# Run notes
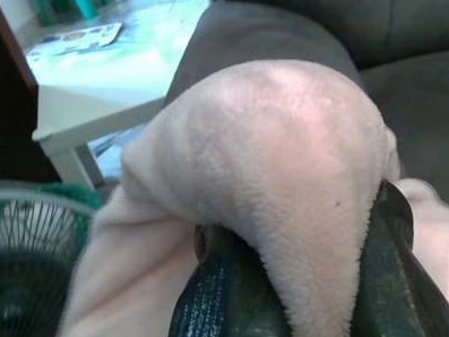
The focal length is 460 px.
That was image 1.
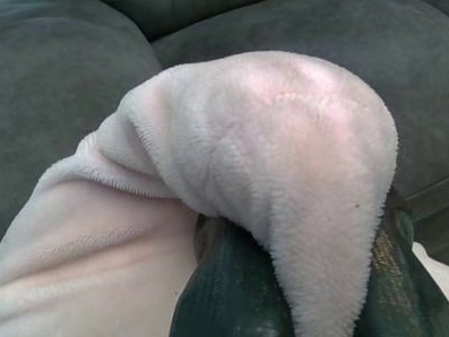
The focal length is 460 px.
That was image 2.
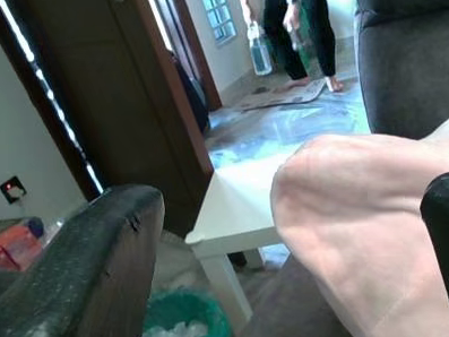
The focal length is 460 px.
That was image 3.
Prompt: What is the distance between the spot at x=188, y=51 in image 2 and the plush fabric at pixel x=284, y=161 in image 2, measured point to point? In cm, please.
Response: roughly 75.3 centimeters

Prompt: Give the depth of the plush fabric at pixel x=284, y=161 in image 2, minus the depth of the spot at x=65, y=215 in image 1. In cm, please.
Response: -45.5 centimeters

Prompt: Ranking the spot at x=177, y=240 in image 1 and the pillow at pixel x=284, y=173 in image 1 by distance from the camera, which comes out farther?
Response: the spot at x=177, y=240 in image 1

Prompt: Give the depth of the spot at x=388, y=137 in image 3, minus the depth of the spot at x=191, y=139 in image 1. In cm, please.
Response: 21.3 centimeters

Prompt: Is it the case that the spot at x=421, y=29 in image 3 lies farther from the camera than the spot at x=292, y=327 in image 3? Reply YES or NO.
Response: YES

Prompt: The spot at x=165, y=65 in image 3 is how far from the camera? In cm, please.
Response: roughly 116.0 centimeters

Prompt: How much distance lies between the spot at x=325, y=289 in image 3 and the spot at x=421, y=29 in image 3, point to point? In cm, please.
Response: roughly 44.2 centimeters

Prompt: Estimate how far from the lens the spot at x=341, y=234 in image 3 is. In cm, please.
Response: roughly 28.2 centimeters

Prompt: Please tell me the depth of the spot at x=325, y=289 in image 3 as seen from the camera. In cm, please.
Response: roughly 28.9 centimeters

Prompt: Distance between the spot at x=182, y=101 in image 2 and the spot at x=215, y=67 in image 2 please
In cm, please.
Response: roughly 0.9 centimeters

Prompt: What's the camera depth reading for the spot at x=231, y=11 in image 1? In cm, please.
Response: roughly 78.8 centimeters

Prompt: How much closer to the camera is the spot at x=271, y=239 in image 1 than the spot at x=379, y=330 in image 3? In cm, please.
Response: 19.5 centimeters

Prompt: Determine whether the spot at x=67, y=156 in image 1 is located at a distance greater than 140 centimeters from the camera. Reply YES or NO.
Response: NO

